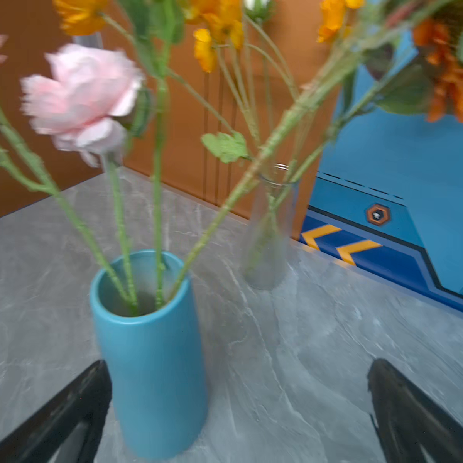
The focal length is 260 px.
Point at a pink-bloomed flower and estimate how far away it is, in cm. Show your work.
Position in the image: (73, 103)
Edges: (21, 82), (126, 114)
Apparent size = sqrt((126 - 21)^2 + (114 - 82)^2) = 110 px
Real size ≈ 6.2 cm
Depth = focal length * real size / apparent size = 260 * 6.2 / 110 = 14.7 cm
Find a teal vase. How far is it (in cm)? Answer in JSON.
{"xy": [150, 344], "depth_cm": 18.2}
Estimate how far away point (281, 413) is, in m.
0.331
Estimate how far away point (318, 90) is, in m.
0.150
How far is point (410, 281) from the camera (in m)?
0.536
